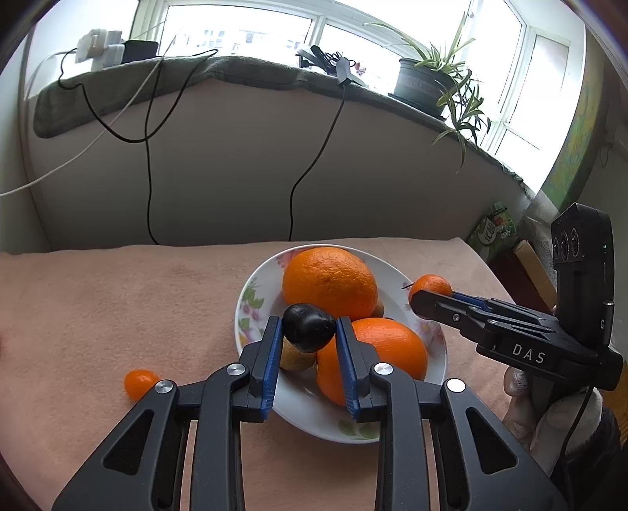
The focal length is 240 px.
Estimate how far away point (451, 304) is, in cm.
14.3
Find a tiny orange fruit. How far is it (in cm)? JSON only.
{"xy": [138, 382], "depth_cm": 11.1}
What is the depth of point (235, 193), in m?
0.354
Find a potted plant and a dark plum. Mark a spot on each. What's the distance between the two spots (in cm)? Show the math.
Potted plant: pixel (428, 79), depth ~ 34.8 cm
Dark plum: pixel (308, 326), depth ~ 11.0 cm
Gap across the image ~ 47.6 cm
Depth gap = 34.8 - 11.0 = 23.8 cm
Distance = sqrt(gap across the image**2 + depth gap**2) = sqrt(47.6**2 + 23.8**2) = 53.2 cm
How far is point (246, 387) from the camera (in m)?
0.073
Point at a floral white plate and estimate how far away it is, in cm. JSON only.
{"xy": [255, 291], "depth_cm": 18.2}
